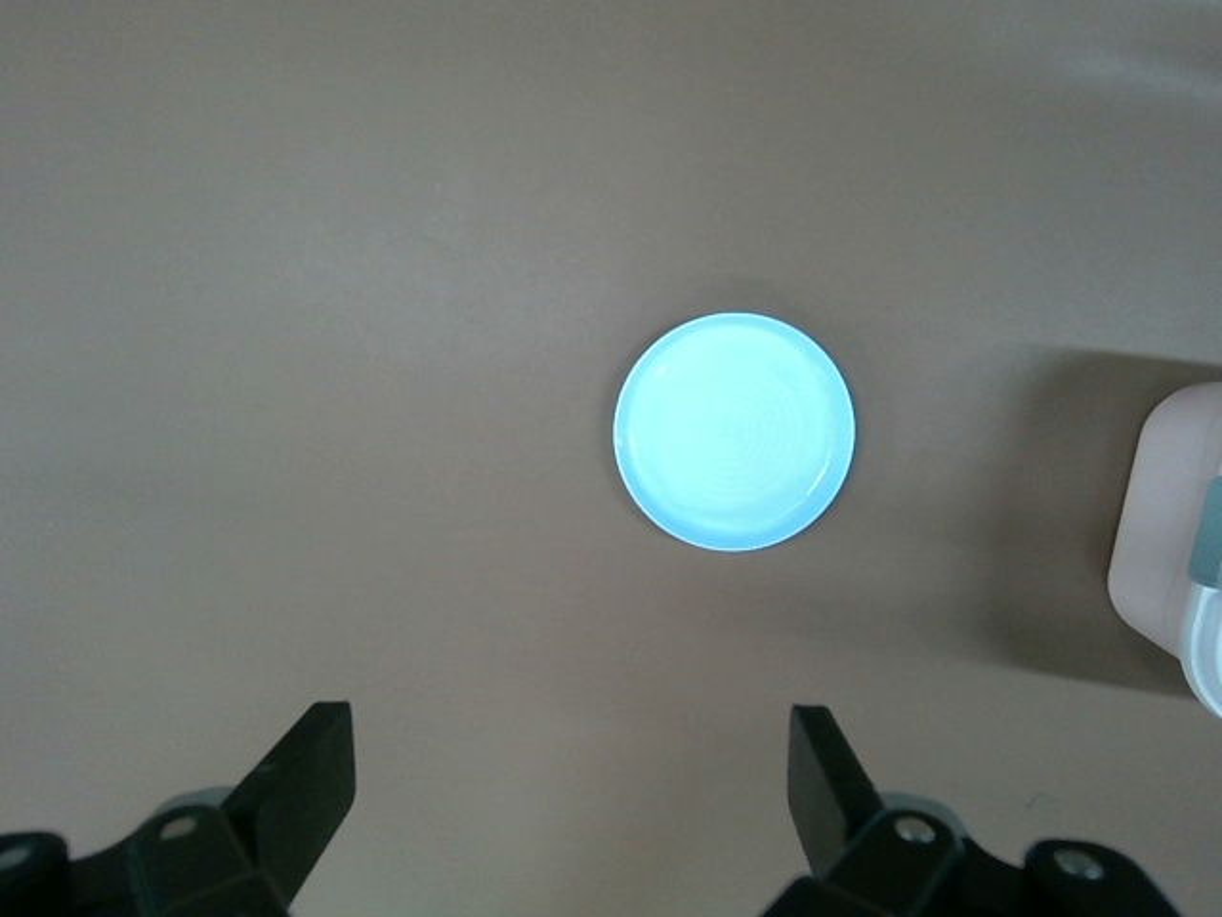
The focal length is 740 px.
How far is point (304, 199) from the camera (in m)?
0.603
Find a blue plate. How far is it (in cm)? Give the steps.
Pixel: (736, 428)
Edge pixels: (613, 432), (854, 432)
Span in the image = 854 - 613 = 241 px
Real span: about 18.6 cm
Depth = focal length * real span / span in the image = 740 * 18.6 / 241 = 57.1 cm
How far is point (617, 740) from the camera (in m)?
0.631
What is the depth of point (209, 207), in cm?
61.1
